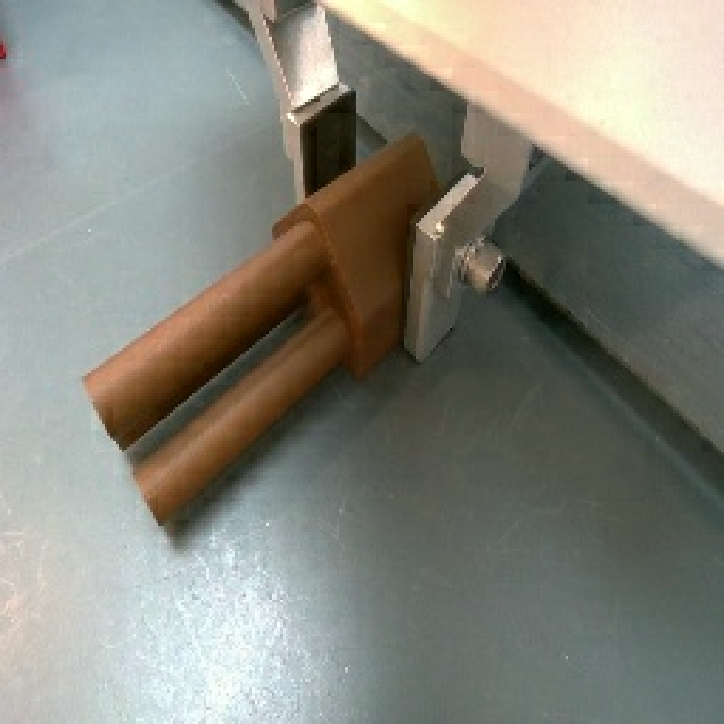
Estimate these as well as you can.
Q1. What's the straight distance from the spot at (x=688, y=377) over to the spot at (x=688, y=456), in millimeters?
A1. approx. 17 millimeters

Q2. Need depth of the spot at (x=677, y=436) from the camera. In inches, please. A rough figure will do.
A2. approx. 5 inches

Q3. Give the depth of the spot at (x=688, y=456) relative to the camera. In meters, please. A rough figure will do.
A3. approx. 0.12 meters

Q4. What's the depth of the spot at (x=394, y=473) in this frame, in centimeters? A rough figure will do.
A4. approx. 12 centimeters

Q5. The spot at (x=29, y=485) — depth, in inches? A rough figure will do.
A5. approx. 5 inches

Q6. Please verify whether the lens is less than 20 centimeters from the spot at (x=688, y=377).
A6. yes

